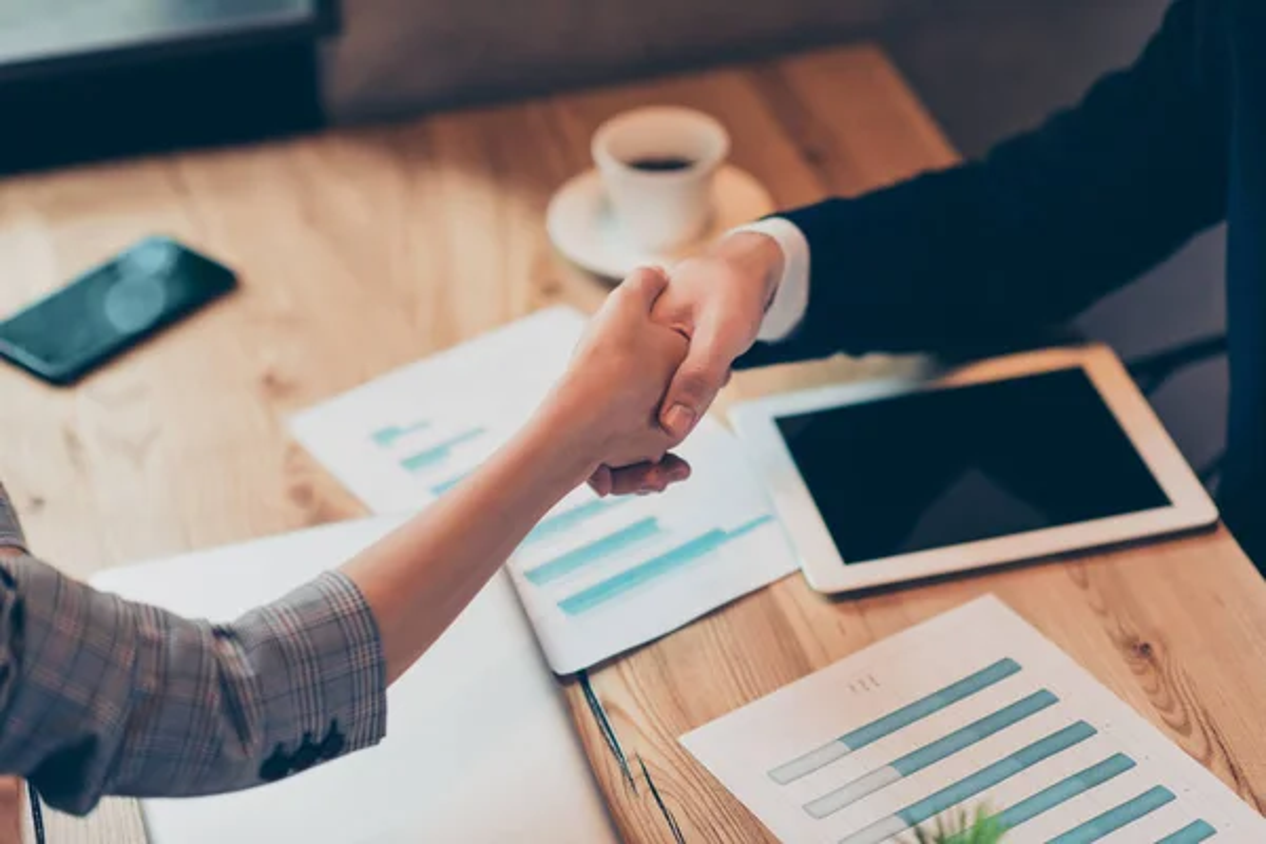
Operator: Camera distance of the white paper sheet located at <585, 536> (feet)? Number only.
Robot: 3.9
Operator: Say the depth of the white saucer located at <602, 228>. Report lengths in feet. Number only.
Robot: 4.6
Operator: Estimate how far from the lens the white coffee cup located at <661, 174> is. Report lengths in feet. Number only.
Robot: 4.4
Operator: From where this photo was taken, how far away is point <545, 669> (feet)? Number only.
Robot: 3.7
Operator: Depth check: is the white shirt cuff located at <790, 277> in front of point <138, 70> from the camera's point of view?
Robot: yep
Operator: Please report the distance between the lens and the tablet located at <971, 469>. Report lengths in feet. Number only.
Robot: 4.0
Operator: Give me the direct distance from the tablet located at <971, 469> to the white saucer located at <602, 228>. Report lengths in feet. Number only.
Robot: 1.0
